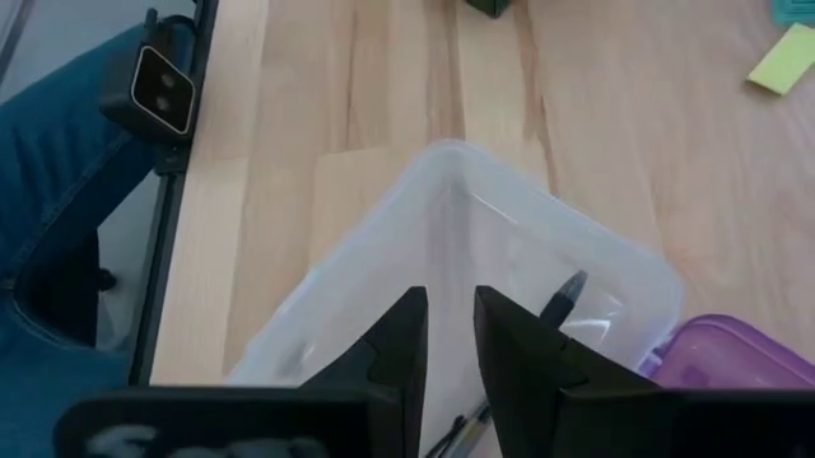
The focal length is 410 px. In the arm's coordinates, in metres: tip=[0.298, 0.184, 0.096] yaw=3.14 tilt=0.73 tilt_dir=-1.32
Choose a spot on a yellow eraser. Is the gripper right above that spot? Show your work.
Yellow eraser: at (785, 64)
Going straight down, the gripper lands at: (475, 336)
Offset right in the picture ≈ 0.170 m
Offset up in the picture ≈ 0.137 m
Picture right, in the arm's axes = (cos(yaw), sin(yaw)) = (cos(3.14), sin(3.14)) = (-1.000, 0.002)
Picture up, in the arm's axes = (-sin(yaw), cos(yaw)) = (-0.002, -1.000)
Move = offset right × picture right + offset up × picture up = 0.170 × (-1.000, 0.002) + 0.137 × (-0.002, -1.000) = (-0.170, -0.137) m
Goal = tip + move = (0.298, 0.184) + (-0.170, -0.137) = (0.128, 0.047) m
Distance to move = √((-0.170)² + (-0.137)²) = 0.218 m
Lined up (within 0.02 m)? 0.218 ≥ 0.02, so no
